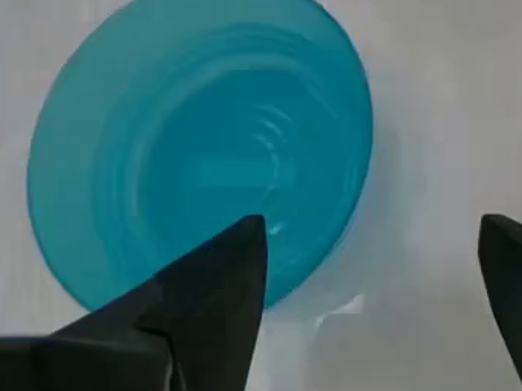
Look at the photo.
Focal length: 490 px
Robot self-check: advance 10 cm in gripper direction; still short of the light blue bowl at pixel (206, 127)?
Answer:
no
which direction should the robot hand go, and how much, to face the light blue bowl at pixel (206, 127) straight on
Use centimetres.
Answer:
left 5.6 / up 0.2
